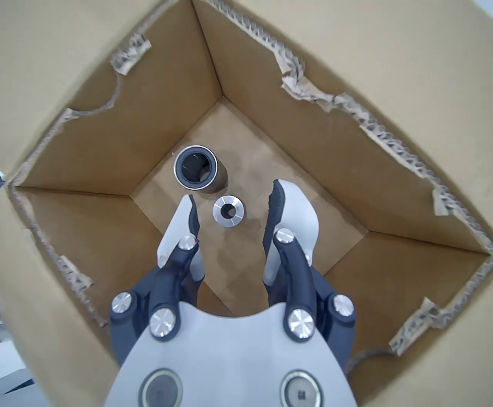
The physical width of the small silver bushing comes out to 3.8cm.
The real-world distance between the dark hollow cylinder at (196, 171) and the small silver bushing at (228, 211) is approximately 6.4cm.
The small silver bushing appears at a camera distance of 22.9cm.
